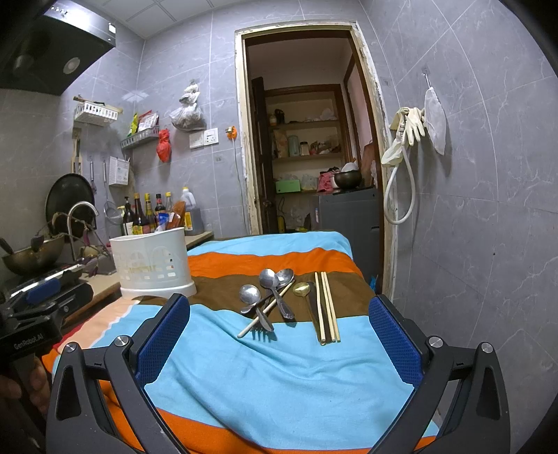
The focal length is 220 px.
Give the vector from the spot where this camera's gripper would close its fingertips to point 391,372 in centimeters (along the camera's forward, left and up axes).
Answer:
(2.1, -10.8, -9.6)

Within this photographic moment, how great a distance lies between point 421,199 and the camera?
847mm

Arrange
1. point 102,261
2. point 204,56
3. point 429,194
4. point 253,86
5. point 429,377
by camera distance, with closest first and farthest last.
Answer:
1. point 429,377
2. point 102,261
3. point 429,194
4. point 204,56
5. point 253,86

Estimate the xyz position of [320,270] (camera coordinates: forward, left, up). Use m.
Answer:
(0.447, -0.093, -0.079)

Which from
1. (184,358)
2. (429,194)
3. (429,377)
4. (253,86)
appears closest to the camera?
(429,377)

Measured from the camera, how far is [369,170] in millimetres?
1496

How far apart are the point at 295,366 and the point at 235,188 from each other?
38.95 inches

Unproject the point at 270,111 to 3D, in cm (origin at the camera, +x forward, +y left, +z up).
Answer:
(220.4, 7.1, 140.0)

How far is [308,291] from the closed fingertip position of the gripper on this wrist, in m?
0.230

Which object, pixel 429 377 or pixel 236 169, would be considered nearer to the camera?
pixel 429 377

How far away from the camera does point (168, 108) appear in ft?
3.324

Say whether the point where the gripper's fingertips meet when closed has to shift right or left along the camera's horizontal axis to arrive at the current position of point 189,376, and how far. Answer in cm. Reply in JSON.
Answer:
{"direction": "left", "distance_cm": 9.0}

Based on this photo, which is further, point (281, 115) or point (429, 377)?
point (281, 115)

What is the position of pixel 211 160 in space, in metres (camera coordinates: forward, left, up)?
(1.056, 0.346, 0.382)

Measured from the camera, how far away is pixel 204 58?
3.043ft

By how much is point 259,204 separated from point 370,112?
82.3cm

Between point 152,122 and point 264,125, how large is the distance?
108.9cm

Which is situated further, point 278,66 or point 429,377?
point 278,66

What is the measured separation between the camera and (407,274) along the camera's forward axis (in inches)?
40.25

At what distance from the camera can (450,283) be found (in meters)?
0.623

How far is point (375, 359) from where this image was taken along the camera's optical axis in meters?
0.176

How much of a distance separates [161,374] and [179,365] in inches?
1.00

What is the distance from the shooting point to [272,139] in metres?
2.208

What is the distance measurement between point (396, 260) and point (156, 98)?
1740 mm

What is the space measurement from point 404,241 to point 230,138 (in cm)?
107.0

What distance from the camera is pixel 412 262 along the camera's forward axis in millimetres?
984

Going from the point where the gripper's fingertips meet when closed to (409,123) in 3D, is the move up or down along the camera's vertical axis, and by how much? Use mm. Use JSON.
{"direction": "up", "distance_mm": 481}
